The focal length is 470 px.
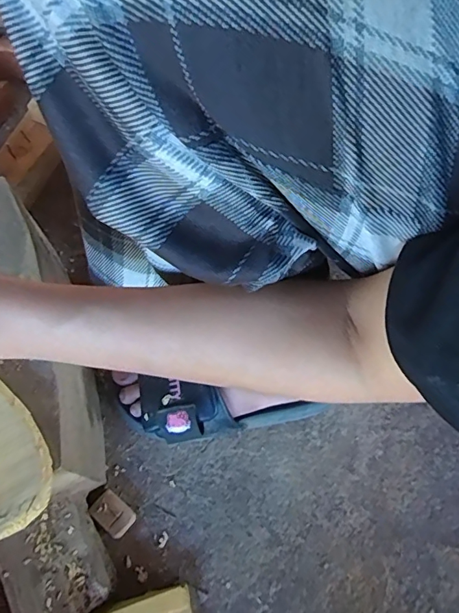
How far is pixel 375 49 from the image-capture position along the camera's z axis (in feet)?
0.54

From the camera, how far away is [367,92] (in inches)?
6.76

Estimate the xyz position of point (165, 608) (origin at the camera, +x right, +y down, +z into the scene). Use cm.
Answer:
(-6.2, 29.1, 45.0)

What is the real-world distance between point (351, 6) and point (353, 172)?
59 mm

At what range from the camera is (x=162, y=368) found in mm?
270

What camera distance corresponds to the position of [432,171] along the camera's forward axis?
192 mm

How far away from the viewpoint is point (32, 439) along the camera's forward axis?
13.85 inches

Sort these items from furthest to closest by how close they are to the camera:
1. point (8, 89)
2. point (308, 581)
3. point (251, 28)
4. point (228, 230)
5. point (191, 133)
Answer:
point (8, 89) → point (308, 581) → point (228, 230) → point (191, 133) → point (251, 28)

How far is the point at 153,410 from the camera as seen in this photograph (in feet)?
1.49

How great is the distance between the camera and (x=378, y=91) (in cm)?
17.2

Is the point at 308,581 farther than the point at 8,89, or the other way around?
the point at 8,89

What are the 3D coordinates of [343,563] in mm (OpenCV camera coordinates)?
(121, 274, 496)

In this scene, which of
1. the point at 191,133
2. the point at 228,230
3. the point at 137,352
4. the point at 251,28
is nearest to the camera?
the point at 251,28

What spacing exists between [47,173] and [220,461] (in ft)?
1.44

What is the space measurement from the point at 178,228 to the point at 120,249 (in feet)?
0.47

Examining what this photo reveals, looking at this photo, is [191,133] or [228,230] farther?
[228,230]

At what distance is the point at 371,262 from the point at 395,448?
1.181 feet

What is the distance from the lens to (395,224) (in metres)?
0.22

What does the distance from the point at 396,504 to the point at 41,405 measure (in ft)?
1.29

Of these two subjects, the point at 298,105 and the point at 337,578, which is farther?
the point at 337,578

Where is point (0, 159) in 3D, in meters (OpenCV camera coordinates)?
(-0.291, -0.186, 0.591)

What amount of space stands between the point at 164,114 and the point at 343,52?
0.07 meters

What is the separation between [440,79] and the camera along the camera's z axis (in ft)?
0.57
